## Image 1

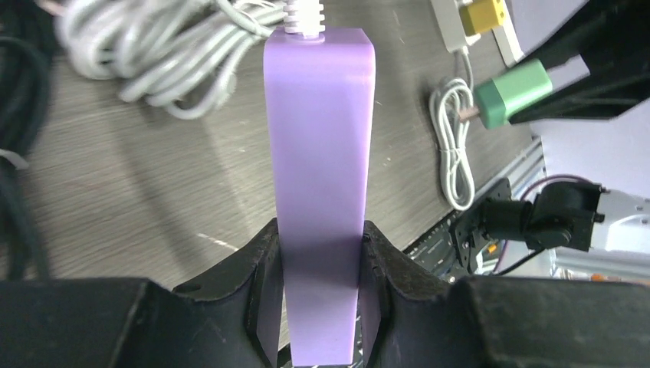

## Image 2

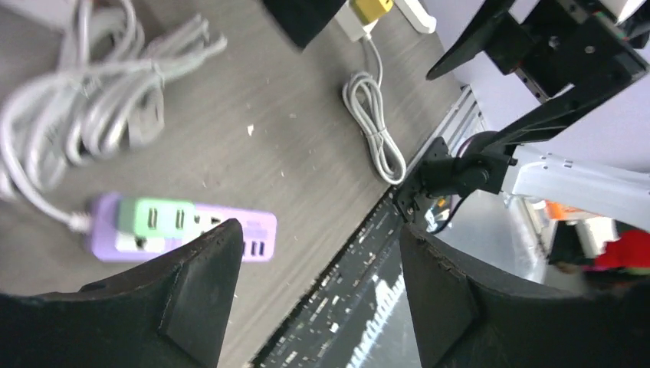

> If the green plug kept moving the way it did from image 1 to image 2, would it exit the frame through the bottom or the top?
the bottom
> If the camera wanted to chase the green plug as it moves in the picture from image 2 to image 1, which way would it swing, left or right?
right
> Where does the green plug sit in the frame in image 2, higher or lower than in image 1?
lower
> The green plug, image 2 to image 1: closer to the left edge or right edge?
right edge
